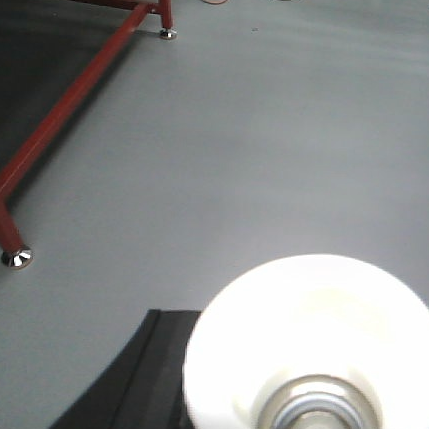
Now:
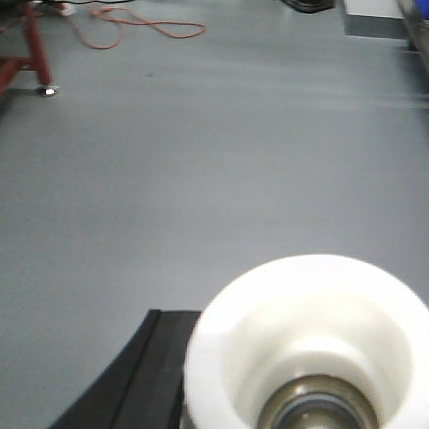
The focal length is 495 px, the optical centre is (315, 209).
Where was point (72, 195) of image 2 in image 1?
[188, 121]
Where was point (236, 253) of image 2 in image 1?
[322, 182]
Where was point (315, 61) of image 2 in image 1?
[404, 29]
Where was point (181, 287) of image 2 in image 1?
[275, 202]
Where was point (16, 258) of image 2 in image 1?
[143, 163]
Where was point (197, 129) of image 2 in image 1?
[293, 78]
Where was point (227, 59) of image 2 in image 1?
[323, 21]
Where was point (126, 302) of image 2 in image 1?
[230, 208]
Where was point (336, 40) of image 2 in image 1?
[425, 13]
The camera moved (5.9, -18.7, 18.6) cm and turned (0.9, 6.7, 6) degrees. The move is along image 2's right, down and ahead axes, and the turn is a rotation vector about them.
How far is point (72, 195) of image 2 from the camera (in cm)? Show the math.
Match in image 1: (188, 121)
Lens distortion: small
Without the rotation = (188, 121) rotated by (-0.9, -6.7, -6) degrees = (116, 143)
Parallax in y = 143 - 195 = -52 px
Pixels from centre = 143 - 209 = -66 px
Depth = (focal length · move down - pixels from centre · move ahead) / parallax = (495 · (-18.7) - (-66) · 18.6) / (-52) = (-9256.5 - (-1227.6)) / (-52) = -8028.9 / (-52) = 154.4 cm
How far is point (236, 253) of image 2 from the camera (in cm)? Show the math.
Match in image 1: (322, 182)
Lens distortion: small
Without the rotation = (322, 182) rotated by (-0.9, -6.7, -6) degrees = (262, 192)
Parallax in y = 192 - 253 = -61 px
Pixels from centre = 192 - 209 = -17 px
Depth = (focal length · move down - pixels from centre · move ahead) / parallax = (495 · (-18.7) - (-17) · 18.6) / (-61) = (-9256.5 - (-316.2)) / (-61) = -8940.3 / (-61) = 146.6 cm
